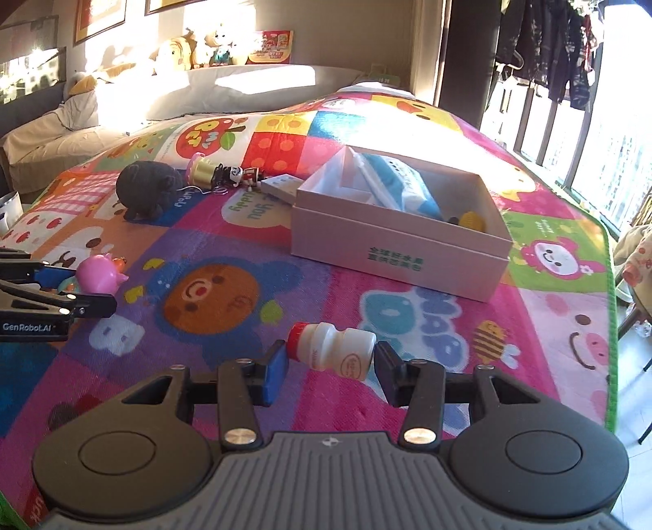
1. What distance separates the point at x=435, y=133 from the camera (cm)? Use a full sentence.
The distance between the lens and the point at x=435, y=133 is 52.1 cm.
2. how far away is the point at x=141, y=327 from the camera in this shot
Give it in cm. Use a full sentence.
The distance from the camera to the point at x=141, y=327 is 20.6 cm.
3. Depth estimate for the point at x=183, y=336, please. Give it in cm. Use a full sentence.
From the viewpoint of this photo, the point at x=183, y=336 is 20.7 cm away.
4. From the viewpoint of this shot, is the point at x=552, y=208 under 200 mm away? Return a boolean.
False
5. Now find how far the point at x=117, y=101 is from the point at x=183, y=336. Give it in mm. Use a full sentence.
distance from the point at x=183, y=336 to the point at x=117, y=101 is roughly 2117 mm
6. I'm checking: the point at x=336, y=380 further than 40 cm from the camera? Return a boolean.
False
